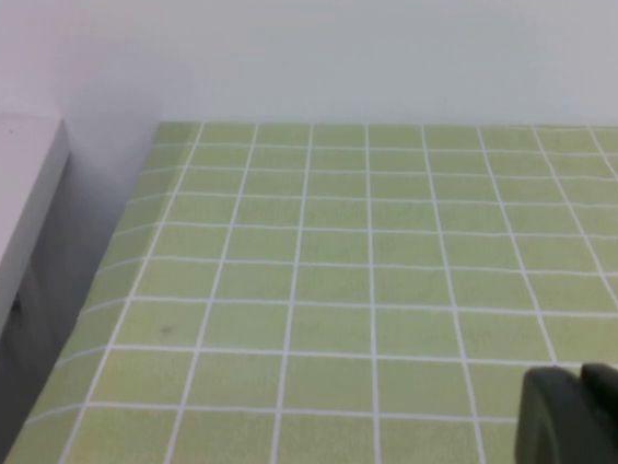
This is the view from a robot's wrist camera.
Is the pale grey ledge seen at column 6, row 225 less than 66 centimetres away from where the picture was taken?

Yes.

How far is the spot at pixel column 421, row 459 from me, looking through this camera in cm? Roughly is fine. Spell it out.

Thirty-two centimetres.

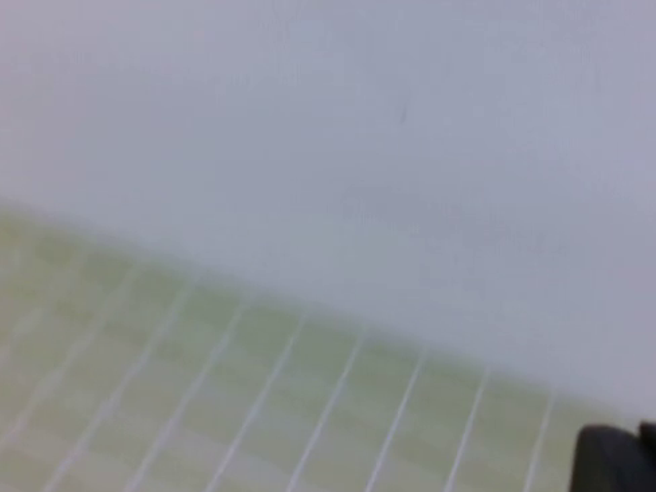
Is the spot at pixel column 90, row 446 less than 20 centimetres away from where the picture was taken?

No.

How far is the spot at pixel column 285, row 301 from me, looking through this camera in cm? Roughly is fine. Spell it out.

Sixty-eight centimetres.

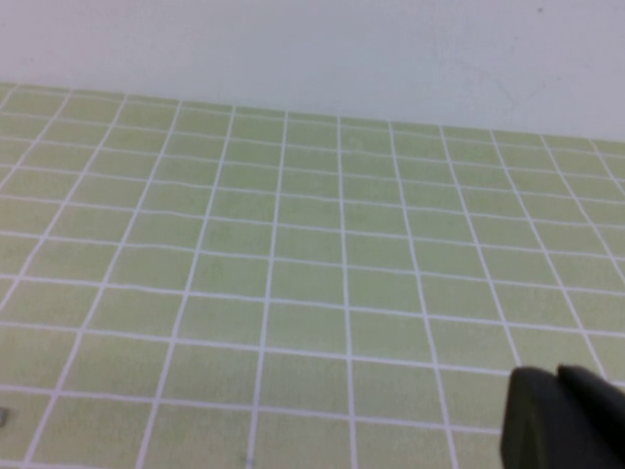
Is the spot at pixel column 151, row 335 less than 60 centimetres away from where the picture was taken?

Yes.

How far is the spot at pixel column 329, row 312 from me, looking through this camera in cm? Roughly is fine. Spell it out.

Thirty-nine centimetres.

